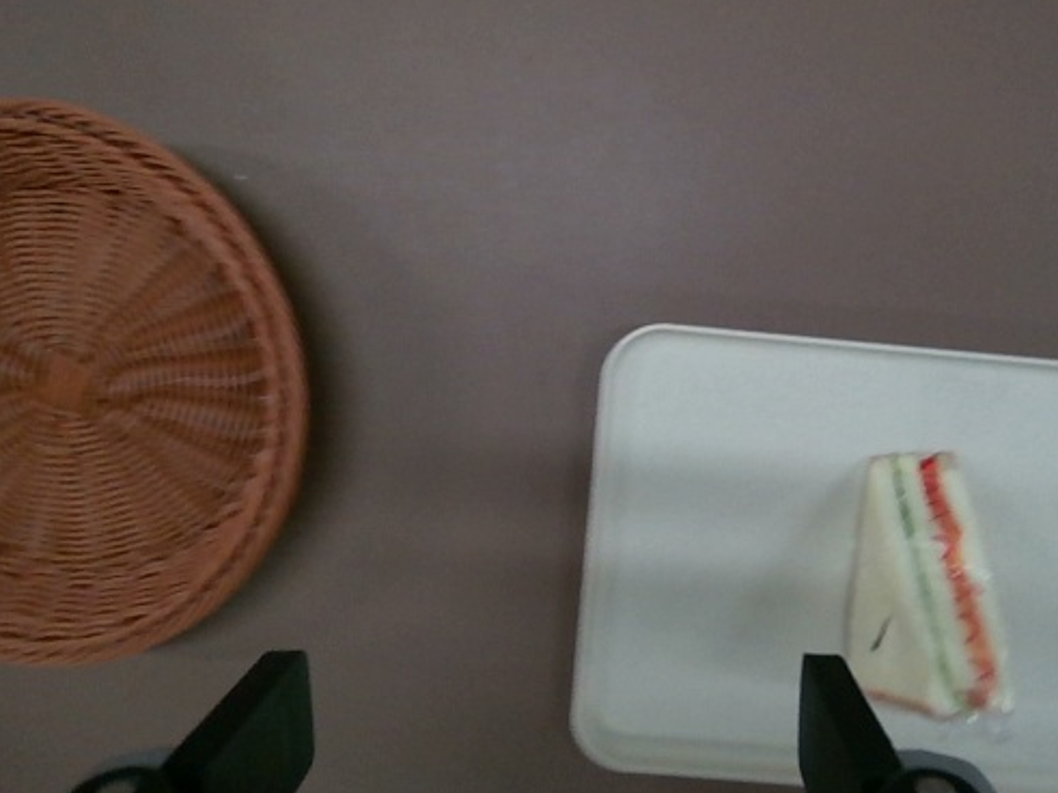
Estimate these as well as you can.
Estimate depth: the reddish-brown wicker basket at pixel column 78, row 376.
Somewhere near 467 mm.

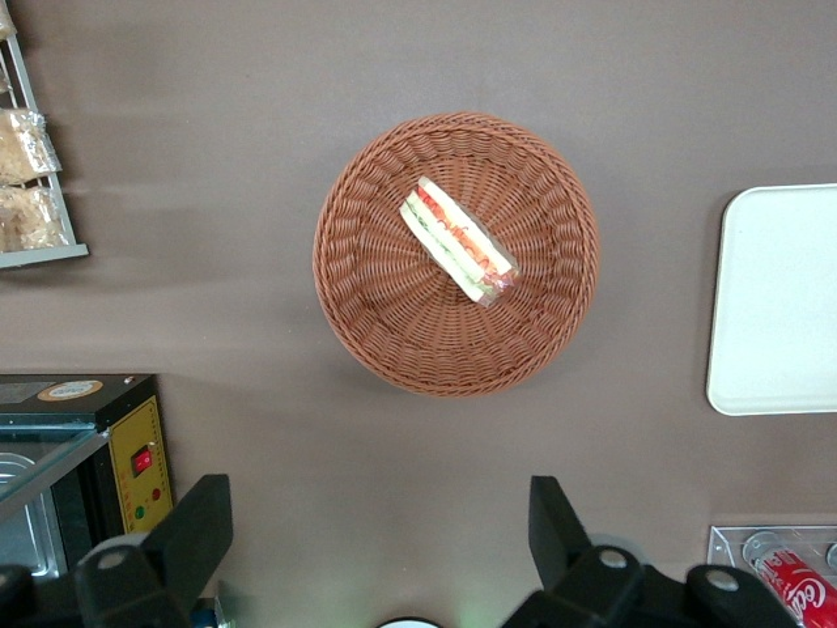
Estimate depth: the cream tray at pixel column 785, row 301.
Somewhere near 577 mm.

